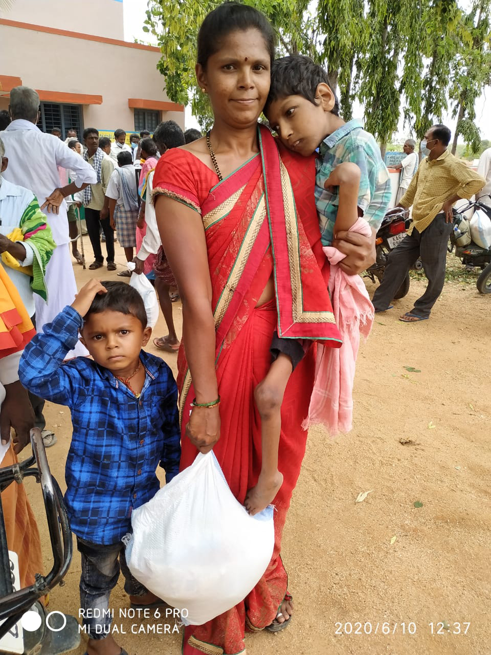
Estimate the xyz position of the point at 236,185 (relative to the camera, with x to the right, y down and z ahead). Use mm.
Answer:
(-27, -402, 1383)

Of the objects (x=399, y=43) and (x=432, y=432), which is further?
(x=399, y=43)

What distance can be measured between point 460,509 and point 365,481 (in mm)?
507

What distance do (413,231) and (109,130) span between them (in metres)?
12.0

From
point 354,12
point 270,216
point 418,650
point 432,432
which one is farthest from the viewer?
point 354,12

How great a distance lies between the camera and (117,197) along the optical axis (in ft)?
20.6

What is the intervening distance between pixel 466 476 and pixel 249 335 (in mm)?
2083

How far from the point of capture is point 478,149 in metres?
14.2

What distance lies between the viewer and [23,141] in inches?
147

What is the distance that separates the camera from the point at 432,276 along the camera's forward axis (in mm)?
5469

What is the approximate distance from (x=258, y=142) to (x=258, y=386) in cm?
73

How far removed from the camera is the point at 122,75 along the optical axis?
14.7 meters

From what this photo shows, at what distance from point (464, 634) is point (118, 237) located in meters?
5.87

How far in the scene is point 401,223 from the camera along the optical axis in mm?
5891

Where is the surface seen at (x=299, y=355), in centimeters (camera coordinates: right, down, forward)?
(17, 9, 150)

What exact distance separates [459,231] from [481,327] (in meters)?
1.68

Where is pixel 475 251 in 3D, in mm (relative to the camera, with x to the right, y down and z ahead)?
(3083, -1016, 6535)

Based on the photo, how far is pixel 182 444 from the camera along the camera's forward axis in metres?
1.61

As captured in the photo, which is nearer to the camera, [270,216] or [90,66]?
[270,216]

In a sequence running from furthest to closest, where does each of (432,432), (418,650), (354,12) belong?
1. (354,12)
2. (432,432)
3. (418,650)

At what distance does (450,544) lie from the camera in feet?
7.75

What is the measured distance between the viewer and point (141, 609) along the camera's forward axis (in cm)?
200

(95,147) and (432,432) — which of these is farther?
(95,147)
